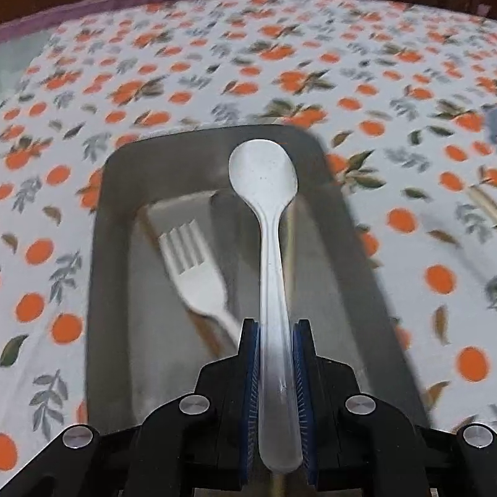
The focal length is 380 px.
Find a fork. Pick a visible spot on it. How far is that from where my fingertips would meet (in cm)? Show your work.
Where the fingertips would meet: pixel (276, 336), depth: about 13.1 cm
Fork: pixel (193, 269), depth: about 19.2 cm
Forward = object depth - fingertip depth = 19.2 - 13.1 = 6.1 cm
Right of the fingertips: about -4.3 cm
Down from the fingertips: about -1.8 cm
Total distance = sqrt(forward^2 + right^2 + down^2) = sqrt(6.1^2 + (-4.3)^2 + (-1.8)^2) = 7.7 cm
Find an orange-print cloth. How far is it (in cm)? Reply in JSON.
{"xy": [392, 85], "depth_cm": 36.1}
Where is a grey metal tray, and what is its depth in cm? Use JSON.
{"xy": [148, 347], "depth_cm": 18.3}
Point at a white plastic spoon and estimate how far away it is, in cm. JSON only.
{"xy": [262, 172], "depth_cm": 16.3}
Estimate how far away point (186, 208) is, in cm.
24.0
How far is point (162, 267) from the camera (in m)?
0.21
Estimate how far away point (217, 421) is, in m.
0.08
